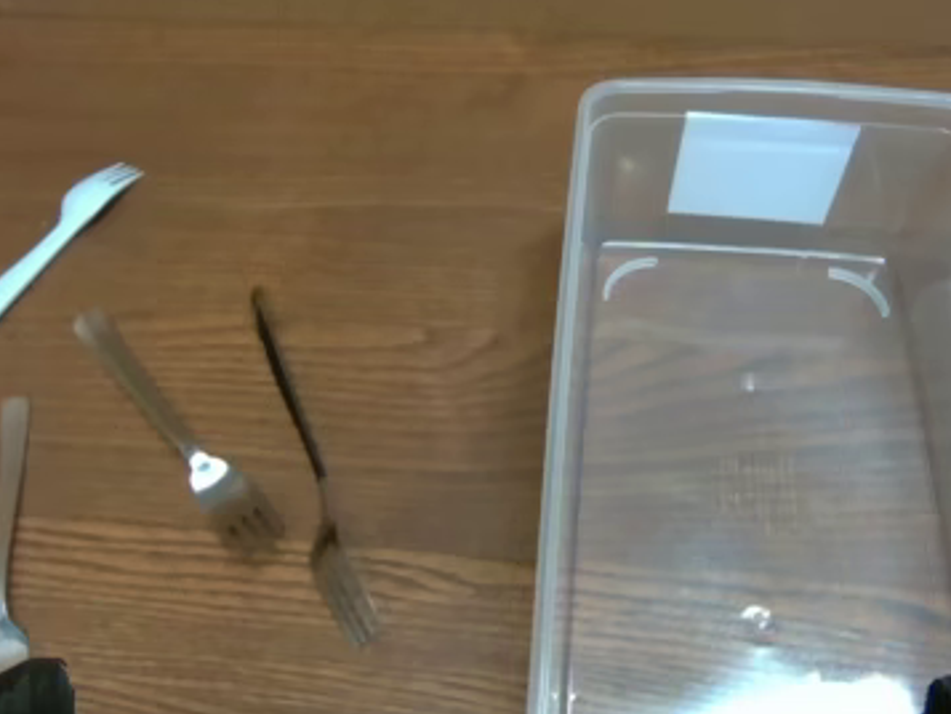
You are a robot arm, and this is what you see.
- What's the sideways direction that gets the gripper clear of the metal fork at <235, 504>?
- right
- Would a 20 in advance along the gripper axis leave the fingertips short of the level of the metal fork at <235, 504>?
- no
